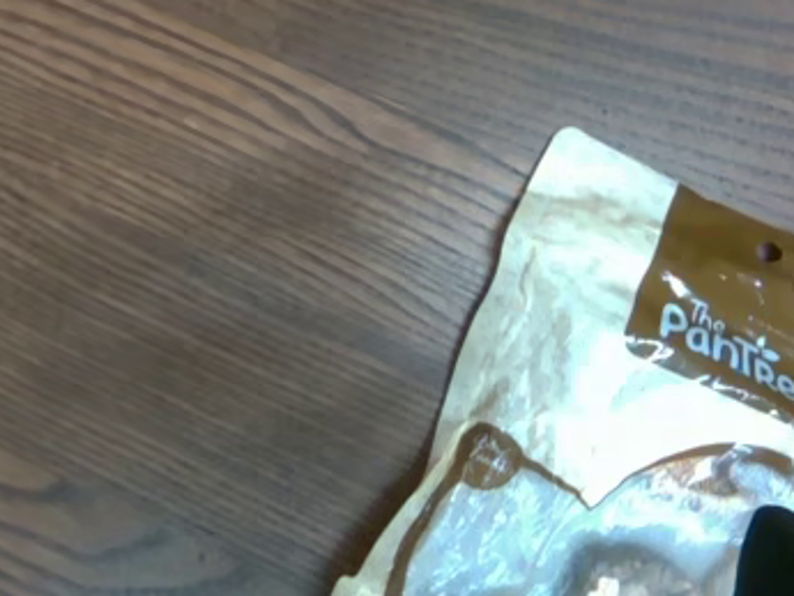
Please say if the packet is on the left or right of the tool. Answer in a sentence. Answer: Relative to the gripper, the packet is on the right.
Would the gripper still be short of the packet after advancing 0.25 metres in the direction it points? True or false? Answer: false
